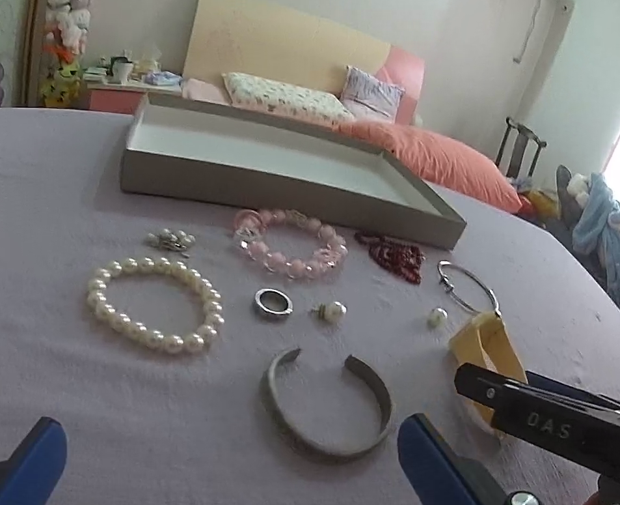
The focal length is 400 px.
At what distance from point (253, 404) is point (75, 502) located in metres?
0.089

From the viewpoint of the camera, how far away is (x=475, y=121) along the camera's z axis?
2.928 m

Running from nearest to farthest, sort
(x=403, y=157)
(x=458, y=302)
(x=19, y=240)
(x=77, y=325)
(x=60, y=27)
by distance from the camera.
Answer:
1. (x=77, y=325)
2. (x=19, y=240)
3. (x=458, y=302)
4. (x=403, y=157)
5. (x=60, y=27)

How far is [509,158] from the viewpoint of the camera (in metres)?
2.718

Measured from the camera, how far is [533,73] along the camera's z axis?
111.41 inches

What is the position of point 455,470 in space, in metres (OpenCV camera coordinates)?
(0.037, 0.049, 0.080)

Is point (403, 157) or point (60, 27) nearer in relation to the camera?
point (403, 157)

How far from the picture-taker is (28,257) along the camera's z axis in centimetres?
18.8

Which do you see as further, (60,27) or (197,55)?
(197,55)

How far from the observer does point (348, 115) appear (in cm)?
203.9

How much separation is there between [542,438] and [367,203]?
0.245 meters

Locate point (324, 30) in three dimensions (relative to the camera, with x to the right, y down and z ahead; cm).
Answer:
(14.5, -132.8, 213.4)

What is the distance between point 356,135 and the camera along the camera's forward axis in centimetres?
161.9

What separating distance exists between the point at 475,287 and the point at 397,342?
161 millimetres

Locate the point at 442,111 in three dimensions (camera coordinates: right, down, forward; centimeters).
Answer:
(102.7, -107.0, 278.4)

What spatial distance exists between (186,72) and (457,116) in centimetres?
199.4

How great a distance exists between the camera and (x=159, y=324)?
0.185 metres

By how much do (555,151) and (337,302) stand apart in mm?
3221

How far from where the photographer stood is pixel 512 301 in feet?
1.243

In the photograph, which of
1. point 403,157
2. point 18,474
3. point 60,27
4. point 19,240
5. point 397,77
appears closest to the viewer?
point 18,474

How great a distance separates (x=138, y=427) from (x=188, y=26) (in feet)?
7.547

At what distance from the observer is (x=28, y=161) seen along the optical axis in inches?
11.00

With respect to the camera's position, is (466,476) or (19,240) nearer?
(466,476)
